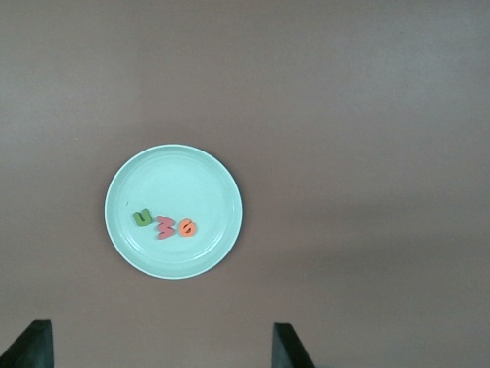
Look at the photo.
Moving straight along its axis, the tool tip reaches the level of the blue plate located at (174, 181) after 40 centimetres.
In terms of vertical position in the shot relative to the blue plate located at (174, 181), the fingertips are further down.
